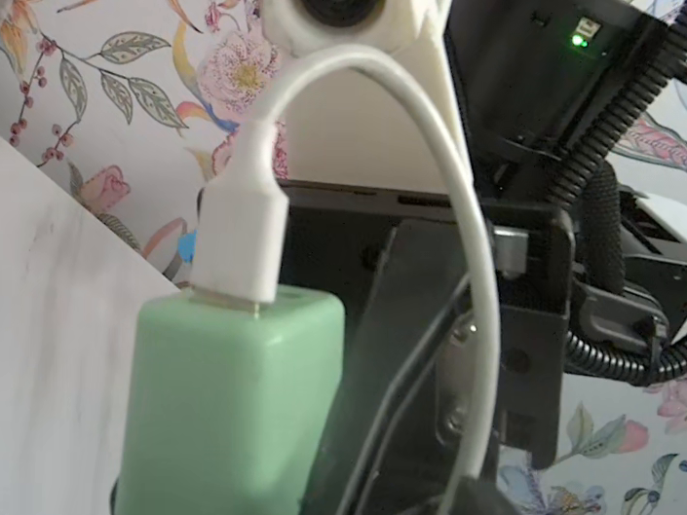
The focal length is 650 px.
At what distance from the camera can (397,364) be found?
12.5 cm

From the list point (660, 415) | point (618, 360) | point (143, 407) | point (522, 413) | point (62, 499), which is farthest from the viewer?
point (660, 415)

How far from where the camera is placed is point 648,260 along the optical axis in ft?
0.909

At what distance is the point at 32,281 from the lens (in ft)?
1.949

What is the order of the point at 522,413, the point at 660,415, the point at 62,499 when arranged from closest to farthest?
the point at 522,413 → the point at 62,499 → the point at 660,415

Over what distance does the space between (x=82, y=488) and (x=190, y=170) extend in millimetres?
385

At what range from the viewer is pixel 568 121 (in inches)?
8.37

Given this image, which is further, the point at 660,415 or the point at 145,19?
the point at 660,415

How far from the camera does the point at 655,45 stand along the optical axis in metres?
0.198

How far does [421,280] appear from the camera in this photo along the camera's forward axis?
14.0 centimetres

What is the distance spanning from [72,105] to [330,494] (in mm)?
772

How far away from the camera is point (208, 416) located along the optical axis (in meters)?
0.091

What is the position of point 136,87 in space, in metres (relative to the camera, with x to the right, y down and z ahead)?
(-0.252, -0.194, 0.750)

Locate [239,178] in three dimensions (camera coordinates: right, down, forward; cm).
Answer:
(-1.5, -1.1, 9.0)

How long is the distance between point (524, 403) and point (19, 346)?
0.476 meters

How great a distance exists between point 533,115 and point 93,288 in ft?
1.785

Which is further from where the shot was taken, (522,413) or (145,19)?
(145,19)

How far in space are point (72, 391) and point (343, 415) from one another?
0.491 metres

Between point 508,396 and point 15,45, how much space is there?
0.782 m

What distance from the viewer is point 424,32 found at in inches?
5.17

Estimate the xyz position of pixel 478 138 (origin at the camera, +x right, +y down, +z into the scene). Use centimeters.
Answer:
(4.2, -3.7, 21.9)

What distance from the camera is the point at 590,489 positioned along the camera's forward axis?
855 mm
